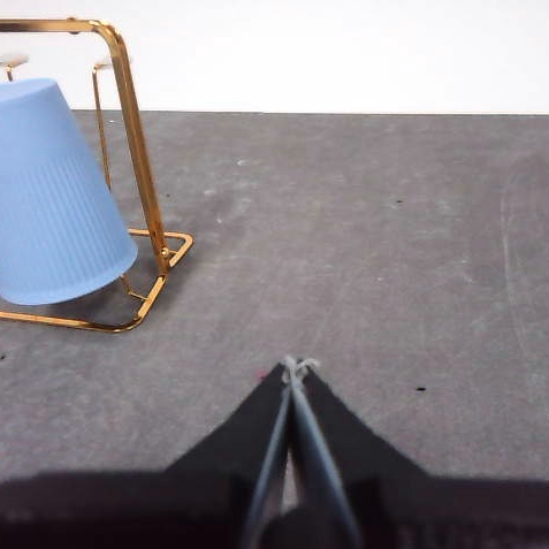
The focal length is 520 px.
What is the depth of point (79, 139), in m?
0.289
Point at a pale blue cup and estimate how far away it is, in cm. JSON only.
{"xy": [59, 242], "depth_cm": 27.8}
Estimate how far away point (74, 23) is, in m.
0.288
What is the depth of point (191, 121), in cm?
70.1
